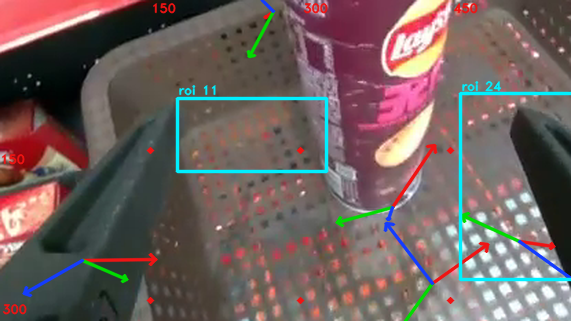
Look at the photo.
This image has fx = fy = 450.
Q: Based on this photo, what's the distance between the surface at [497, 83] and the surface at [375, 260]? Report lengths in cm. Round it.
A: I get 18 cm.
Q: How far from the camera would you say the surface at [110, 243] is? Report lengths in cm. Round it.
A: About 8 cm.
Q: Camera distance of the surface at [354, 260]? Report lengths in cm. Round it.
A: Roughly 32 cm.
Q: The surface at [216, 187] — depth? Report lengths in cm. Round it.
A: 35 cm.
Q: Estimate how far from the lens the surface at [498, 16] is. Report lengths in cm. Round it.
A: Roughly 37 cm.
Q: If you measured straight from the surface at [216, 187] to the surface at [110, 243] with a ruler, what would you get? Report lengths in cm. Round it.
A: Looks like 27 cm.
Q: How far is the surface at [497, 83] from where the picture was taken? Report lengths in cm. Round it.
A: Estimated at 35 cm.
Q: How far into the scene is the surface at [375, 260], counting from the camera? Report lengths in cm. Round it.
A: Approximately 32 cm.
